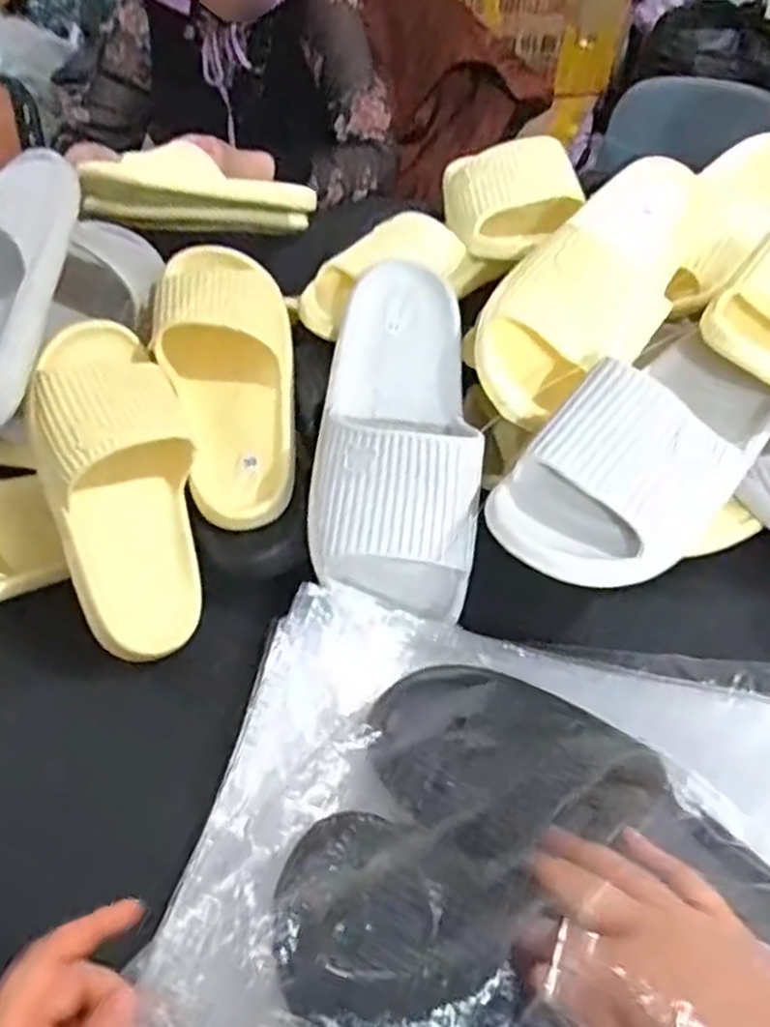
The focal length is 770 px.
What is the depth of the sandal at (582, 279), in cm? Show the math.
Edges: (477, 375), (695, 177)
Real span ≈ 21.0 cm
Span in the image = √((695 - 477)² + (375 - 177)²) = 294 px
Distance = focal length × real span / span in the image = 770 × 21.0 / 294 = 55.0 cm
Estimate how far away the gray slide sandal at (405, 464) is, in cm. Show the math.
Edges: (423, 269), (382, 602)
Real span ≈ 23.4 cm
Span in the image = √((423 - 382)² + (602 - 269)²) = 336 px
Distance = focal length × real span / span in the image = 770 × 23.4 / 336 = 53.6 cm
